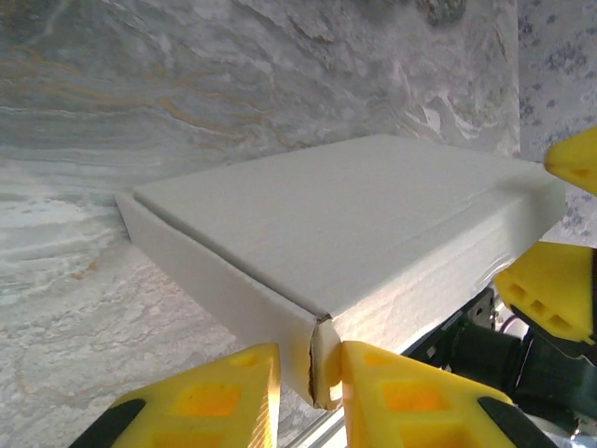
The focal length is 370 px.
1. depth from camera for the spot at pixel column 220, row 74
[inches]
About 8.0 in from the camera.
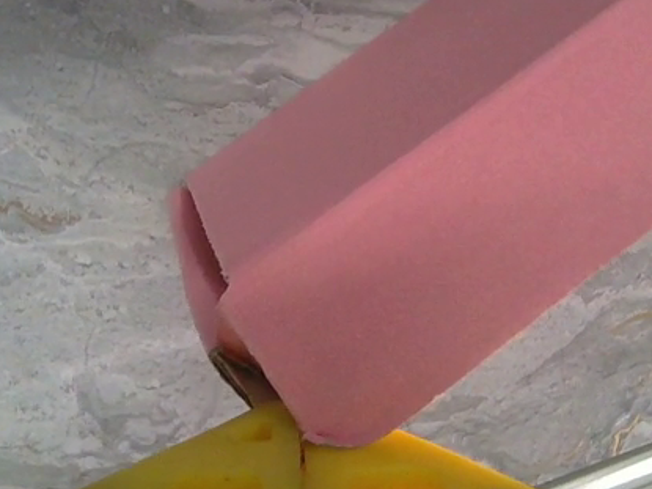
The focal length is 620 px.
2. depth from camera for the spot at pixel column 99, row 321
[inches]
About 8.2 in from the camera.
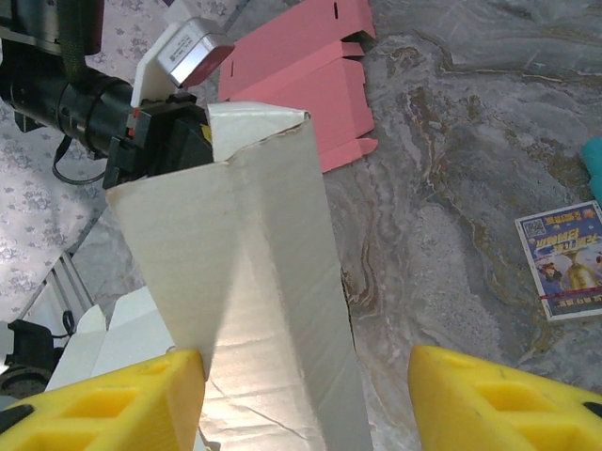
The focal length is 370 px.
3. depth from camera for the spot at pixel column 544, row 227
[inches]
About 11.9 in from the camera.
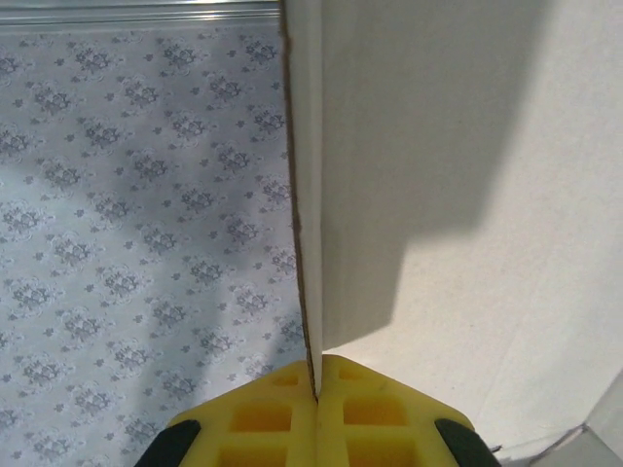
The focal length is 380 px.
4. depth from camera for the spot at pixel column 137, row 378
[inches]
About 23.2 in from the camera.
